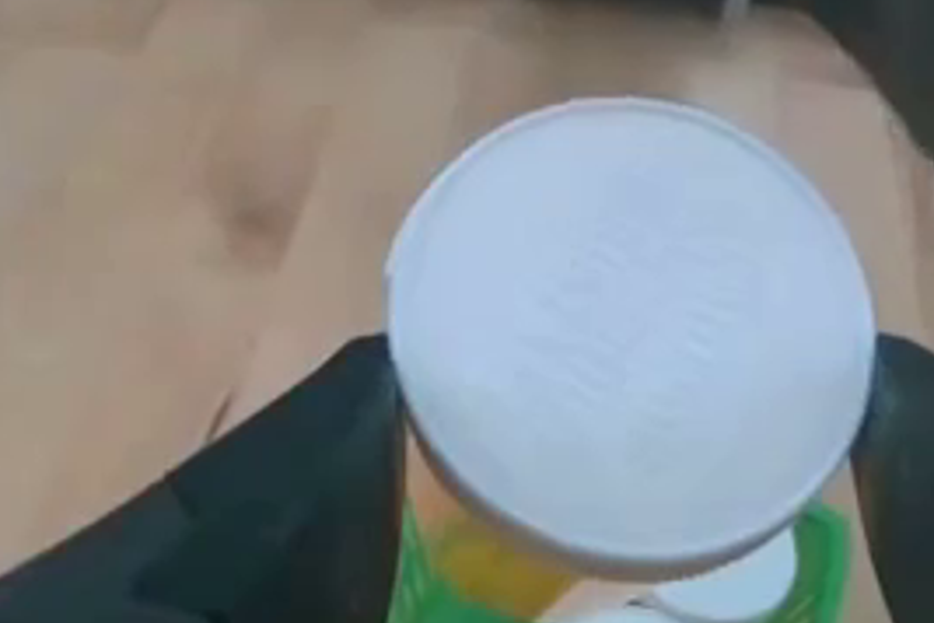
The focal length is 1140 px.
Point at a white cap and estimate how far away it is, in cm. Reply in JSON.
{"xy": [627, 271], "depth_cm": 10.5}
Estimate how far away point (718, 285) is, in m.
0.105
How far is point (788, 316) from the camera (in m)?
0.104
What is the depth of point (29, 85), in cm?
47.3
